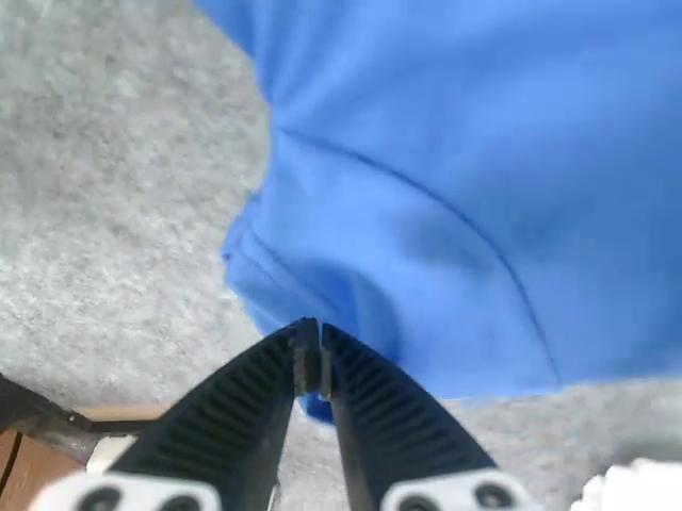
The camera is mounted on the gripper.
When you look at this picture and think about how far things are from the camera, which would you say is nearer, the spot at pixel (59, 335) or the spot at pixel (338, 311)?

spot at pixel (338, 311)

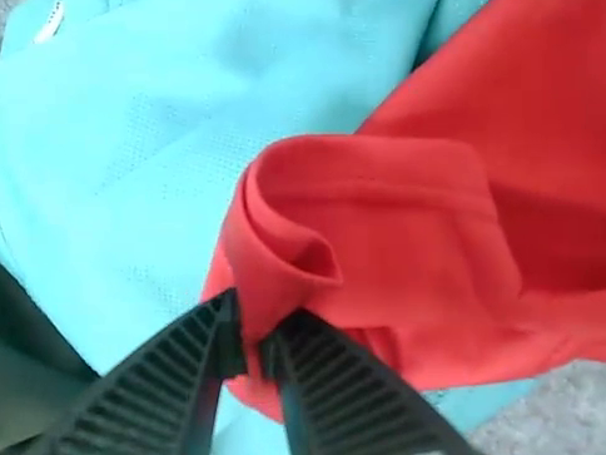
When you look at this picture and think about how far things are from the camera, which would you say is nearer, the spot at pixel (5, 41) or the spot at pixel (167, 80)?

spot at pixel (167, 80)

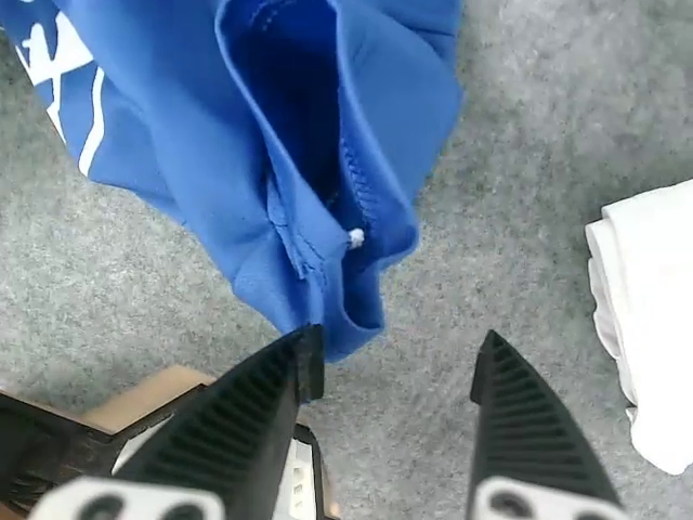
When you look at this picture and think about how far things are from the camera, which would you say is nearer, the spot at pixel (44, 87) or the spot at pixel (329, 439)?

spot at pixel (44, 87)

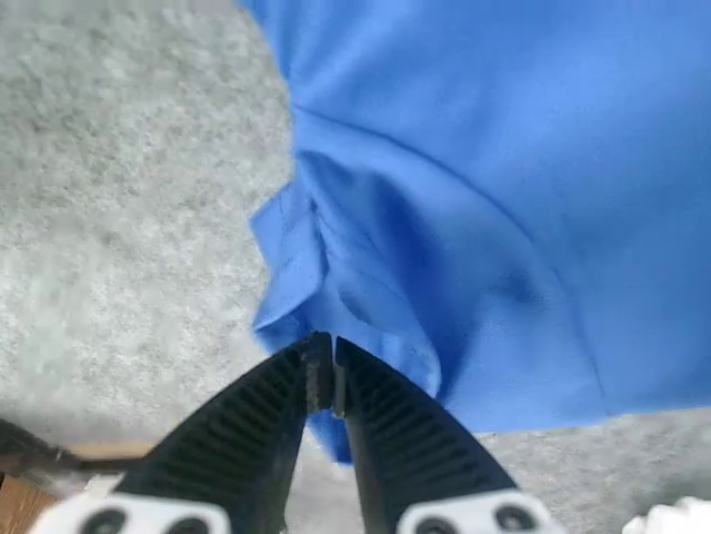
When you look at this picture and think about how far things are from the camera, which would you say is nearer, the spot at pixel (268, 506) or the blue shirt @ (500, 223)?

spot at pixel (268, 506)

